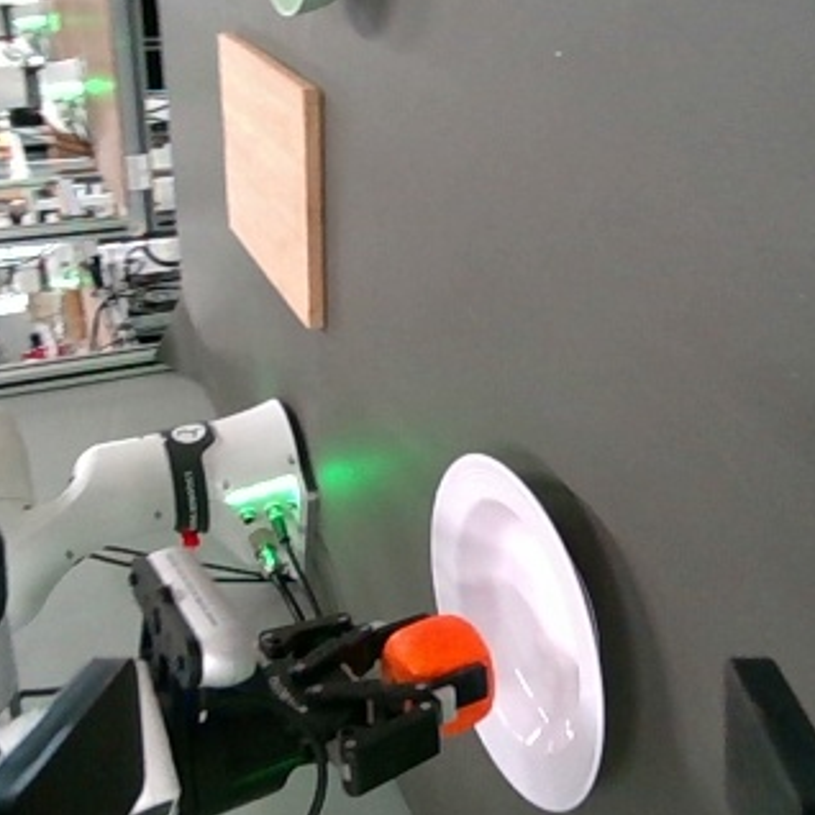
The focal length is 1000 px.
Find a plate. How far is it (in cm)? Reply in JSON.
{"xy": [503, 570], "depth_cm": 65.9}
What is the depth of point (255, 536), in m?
1.127
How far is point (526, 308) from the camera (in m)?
0.603
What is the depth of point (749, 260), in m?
0.417
